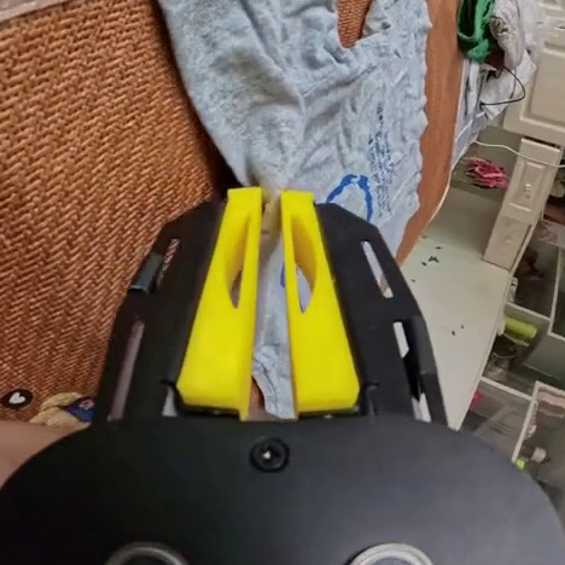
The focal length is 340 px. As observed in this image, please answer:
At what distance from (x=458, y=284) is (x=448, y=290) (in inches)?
5.46

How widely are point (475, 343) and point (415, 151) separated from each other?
2.555 metres

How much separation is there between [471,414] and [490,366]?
1.632ft

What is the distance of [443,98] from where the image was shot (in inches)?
40.81

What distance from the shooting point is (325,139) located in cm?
49.5

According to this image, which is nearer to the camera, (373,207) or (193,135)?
(193,135)

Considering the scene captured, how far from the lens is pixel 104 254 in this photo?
0.917ft

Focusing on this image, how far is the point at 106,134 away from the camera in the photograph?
0.225 meters

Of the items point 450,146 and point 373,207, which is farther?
point 450,146

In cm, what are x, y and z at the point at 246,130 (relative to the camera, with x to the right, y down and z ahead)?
(-3.7, -15.5, 32.4)

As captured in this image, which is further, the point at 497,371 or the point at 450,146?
the point at 497,371

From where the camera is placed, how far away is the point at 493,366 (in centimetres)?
298.8

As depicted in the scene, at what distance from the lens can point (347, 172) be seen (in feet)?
1.997

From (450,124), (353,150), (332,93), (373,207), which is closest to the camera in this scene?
(332,93)

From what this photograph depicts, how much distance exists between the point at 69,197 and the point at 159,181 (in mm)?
90

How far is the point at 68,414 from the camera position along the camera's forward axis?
342 millimetres

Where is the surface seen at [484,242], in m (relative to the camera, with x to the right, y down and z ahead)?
(2.314, -0.356, 3.486)

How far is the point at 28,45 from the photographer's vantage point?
138 millimetres

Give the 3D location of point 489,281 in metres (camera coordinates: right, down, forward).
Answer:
(2.158, 0.092, 3.215)

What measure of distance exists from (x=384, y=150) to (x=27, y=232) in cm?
72.2

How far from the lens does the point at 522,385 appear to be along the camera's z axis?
281.4cm

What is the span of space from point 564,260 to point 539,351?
1260 mm

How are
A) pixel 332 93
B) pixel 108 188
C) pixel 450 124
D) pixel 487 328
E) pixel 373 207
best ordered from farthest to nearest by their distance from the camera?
pixel 487 328, pixel 450 124, pixel 373 207, pixel 332 93, pixel 108 188
